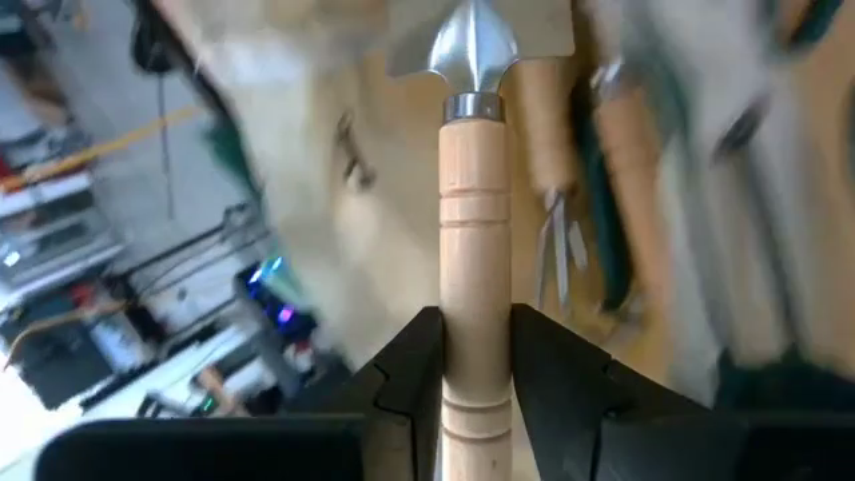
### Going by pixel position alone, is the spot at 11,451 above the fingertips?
no

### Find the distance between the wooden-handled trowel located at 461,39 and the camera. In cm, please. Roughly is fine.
10

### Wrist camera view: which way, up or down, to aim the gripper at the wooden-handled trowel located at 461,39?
up

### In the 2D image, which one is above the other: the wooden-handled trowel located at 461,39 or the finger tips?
the wooden-handled trowel located at 461,39

